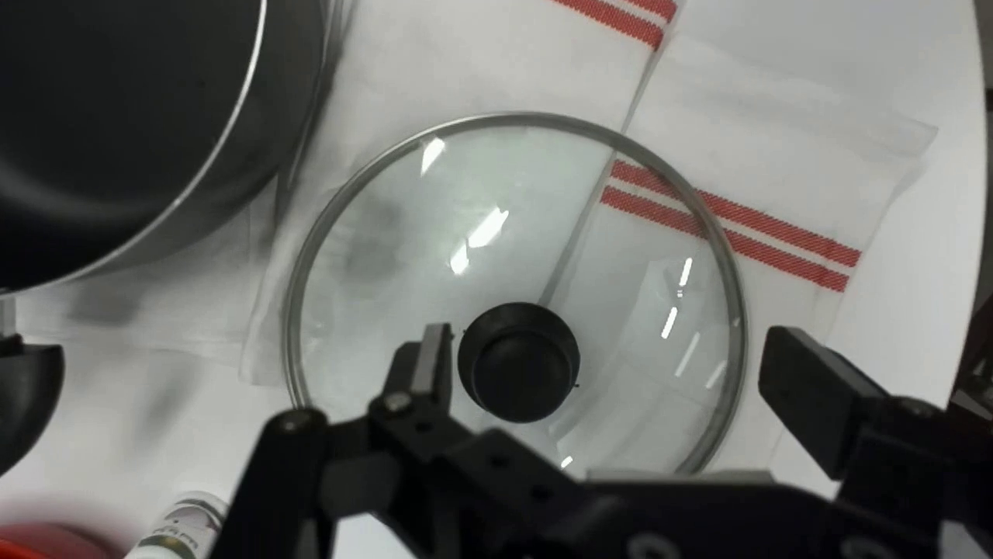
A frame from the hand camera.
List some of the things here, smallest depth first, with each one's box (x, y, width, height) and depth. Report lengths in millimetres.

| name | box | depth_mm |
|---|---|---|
| black plastic part | [458, 303, 122, 120] | 252 |
| white red-striped towel | [241, 0, 438, 385] | 291 |
| black pot | [0, 0, 325, 473] | 294 |
| white red-striped towel | [557, 34, 378, 435] | 298 |
| glass pot lid | [282, 113, 464, 364] | 310 |

